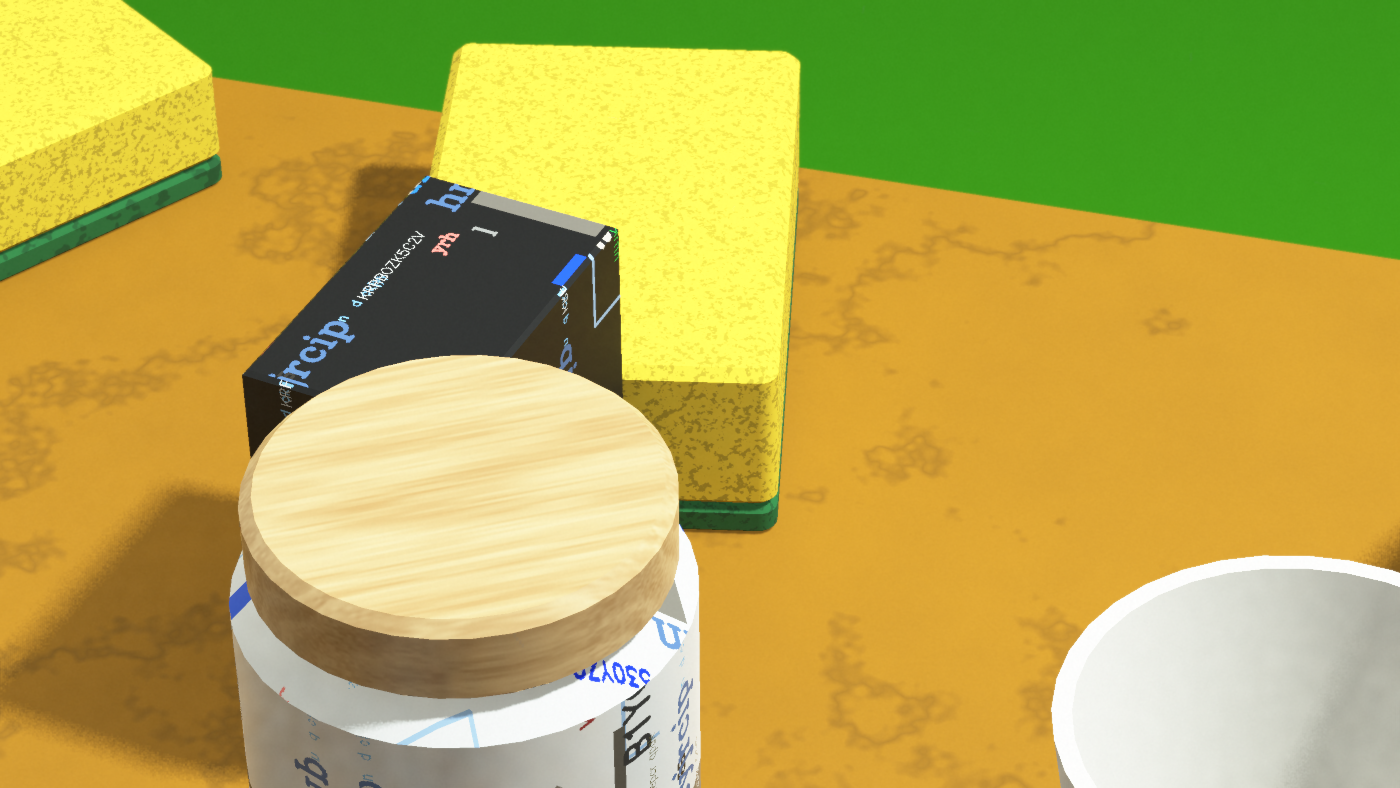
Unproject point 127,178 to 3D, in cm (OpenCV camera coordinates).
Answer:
(-11.7, -4.4, 78.8)

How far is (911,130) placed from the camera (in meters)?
2.20

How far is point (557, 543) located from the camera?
0.55 meters

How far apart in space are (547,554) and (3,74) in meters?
0.29

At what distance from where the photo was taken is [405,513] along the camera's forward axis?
0.55 m

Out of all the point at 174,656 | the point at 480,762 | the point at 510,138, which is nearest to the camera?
the point at 480,762

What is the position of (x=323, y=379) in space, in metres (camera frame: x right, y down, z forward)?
(-0.061, -0.002, 0.622)

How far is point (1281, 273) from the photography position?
77.9 centimetres

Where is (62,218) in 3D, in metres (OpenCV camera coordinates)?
(-0.129, -0.036, 0.782)

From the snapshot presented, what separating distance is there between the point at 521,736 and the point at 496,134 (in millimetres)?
234

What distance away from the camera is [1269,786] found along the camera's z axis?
613 millimetres

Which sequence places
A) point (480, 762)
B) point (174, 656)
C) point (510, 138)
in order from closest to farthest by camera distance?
point (480, 762), point (174, 656), point (510, 138)

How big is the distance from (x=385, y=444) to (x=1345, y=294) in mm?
276

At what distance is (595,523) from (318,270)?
246mm

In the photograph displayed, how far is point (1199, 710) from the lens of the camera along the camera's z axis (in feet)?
1.98

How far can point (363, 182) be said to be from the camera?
0.81 metres

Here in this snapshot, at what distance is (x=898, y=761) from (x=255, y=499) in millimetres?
159

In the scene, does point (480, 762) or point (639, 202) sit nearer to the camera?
point (480, 762)

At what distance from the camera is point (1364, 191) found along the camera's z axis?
214.7cm

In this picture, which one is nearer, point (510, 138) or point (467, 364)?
point (467, 364)

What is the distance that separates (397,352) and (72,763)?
0.10 m

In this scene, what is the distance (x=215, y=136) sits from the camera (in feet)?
2.62
